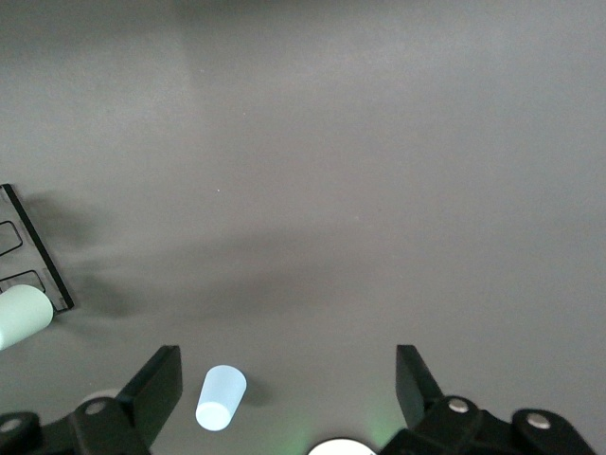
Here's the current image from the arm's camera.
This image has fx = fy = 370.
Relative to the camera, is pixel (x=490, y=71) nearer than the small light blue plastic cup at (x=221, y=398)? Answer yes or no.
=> yes
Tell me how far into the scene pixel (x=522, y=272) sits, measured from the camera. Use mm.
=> 588
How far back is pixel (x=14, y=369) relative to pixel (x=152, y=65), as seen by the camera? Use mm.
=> 163
